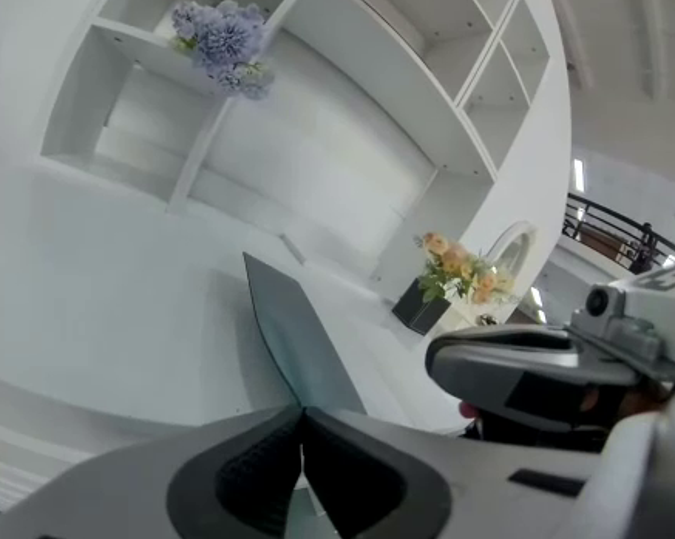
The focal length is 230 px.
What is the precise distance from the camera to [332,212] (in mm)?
761

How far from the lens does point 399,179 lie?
821 millimetres

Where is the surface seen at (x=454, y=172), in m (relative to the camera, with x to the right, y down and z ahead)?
(0.423, -0.349, 0.794)

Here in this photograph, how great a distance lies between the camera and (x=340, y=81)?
0.58 m

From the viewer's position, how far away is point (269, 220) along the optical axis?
0.66 metres

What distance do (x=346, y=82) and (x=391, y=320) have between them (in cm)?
67.2

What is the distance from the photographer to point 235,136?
53.2 cm

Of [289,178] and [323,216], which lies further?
[323,216]

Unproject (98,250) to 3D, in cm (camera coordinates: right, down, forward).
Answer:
(-21.9, -2.3, 15.1)

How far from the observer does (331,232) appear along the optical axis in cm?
78.9

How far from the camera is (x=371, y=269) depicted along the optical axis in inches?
36.65

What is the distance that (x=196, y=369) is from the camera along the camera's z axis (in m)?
0.13

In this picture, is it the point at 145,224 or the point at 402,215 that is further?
the point at 402,215

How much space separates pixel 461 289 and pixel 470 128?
1.375 ft

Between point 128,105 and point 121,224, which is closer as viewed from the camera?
point 121,224

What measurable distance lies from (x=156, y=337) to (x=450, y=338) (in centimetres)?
18.4

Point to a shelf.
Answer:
(139, 40)

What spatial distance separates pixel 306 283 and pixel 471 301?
0.35m
